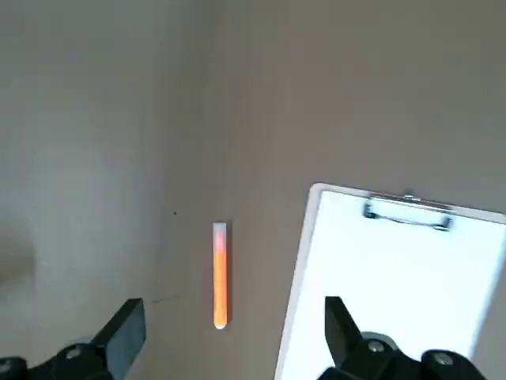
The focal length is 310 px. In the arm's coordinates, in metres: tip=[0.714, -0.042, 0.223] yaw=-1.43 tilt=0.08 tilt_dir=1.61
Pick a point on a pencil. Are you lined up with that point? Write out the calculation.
Pencil: pixel (219, 275)
Going straight down, the gripper lands at: (262, 217)
Error right in the image ≈ -0.054 m
Error up in the image ≈ -0.071 m
Image right, in the arm's axes = (cos(yaw), sin(yaw)) = (cos(-1.43), sin(-1.43)) = (0.140, -0.990)
Image up, in the arm's axes = (-sin(yaw), cos(yaw)) = (0.990, 0.140)
Move = error right · image right + error up · image up = -0.054 · (0.140, -0.990) + (-0.071) · (0.990, 0.140) = (-0.078, 0.044) m
New position = tip + move = (0.714, -0.042) + (-0.078, 0.044) = (0.636, 0.002) m
Distance to move = √((-0.078)² + 0.044²) = 0.090 m
Lined up (within 0.02 m)? 0.090 ≥ 0.02, so no
